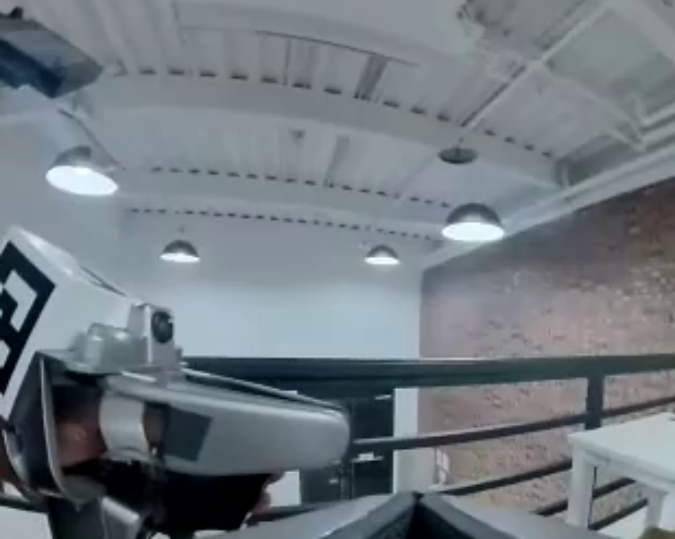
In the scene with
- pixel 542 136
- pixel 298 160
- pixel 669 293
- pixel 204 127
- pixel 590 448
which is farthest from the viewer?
pixel 298 160

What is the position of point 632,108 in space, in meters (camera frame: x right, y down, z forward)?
(2.077, -1.357, 1.811)

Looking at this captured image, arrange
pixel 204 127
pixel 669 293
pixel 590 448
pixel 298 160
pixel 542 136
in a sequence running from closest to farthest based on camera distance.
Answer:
pixel 590 448 → pixel 669 293 → pixel 542 136 → pixel 204 127 → pixel 298 160

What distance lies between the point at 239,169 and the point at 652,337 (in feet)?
15.470

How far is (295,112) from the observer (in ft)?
8.517

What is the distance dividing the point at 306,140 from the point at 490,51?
87.25 inches

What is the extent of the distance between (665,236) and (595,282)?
0.790 m

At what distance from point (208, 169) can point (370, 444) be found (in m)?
4.287

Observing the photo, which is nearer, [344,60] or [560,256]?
[344,60]

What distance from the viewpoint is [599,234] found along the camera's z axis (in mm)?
2493

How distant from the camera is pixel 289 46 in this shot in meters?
2.250

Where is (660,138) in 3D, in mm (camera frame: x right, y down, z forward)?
(2224, -1107, 1672)

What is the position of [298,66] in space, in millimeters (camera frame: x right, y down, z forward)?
(-344, -1533, 2451)

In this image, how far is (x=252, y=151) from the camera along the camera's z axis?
12.546 ft

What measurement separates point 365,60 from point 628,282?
2731 mm

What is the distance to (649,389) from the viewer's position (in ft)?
5.634

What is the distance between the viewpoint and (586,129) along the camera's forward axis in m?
2.421

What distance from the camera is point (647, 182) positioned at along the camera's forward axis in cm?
199.9

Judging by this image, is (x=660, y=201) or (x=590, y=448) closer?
(x=590, y=448)

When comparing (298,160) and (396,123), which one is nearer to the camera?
(396,123)

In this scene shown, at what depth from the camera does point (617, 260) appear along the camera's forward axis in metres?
2.255

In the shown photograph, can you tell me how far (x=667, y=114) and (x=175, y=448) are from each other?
277.0 centimetres

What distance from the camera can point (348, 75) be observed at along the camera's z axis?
8.146ft
